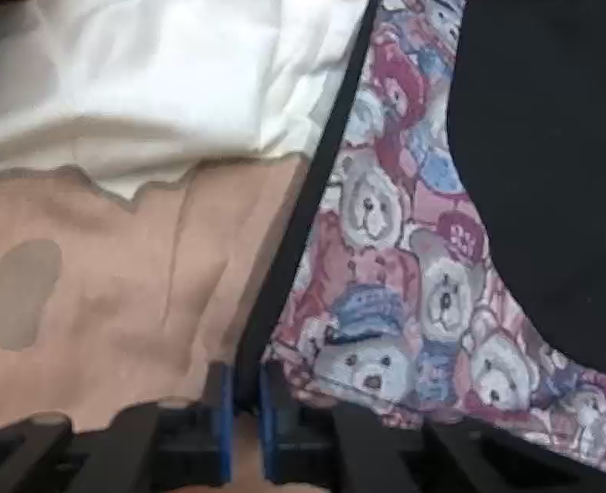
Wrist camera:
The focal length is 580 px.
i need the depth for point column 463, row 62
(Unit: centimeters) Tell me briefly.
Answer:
Roughly 26.1 cm from the viewpoint.
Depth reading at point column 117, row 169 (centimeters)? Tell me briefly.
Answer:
Estimated at 16.0 cm.
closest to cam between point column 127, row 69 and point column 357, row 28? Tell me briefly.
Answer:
Looks like point column 127, row 69.
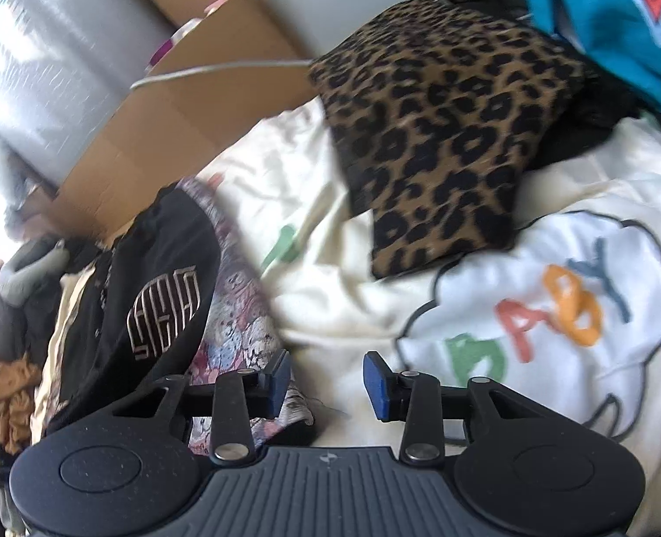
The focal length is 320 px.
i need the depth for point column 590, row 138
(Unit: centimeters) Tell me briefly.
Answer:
Roughly 15.3 cm from the viewpoint.
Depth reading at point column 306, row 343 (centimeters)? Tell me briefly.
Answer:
Estimated at 20.3 cm.
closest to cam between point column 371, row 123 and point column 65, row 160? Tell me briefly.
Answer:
Looks like point column 371, row 123.
